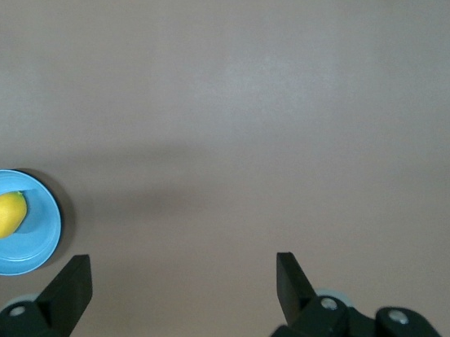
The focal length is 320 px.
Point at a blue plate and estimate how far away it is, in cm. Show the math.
Pixel: (33, 231)
Endpoints: (6, 169), (6, 275)
Size in pixels = 275 - 169 = 106 px
Real size ≈ 20.0 cm
Depth = focal length * real size / size in pixels = 320 * 20.0 / 106 = 60.4 cm
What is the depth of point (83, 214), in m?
0.587
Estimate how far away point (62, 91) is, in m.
0.565
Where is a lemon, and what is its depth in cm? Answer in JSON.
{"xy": [2, 214], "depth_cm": 52.7}
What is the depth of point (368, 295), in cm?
59.6
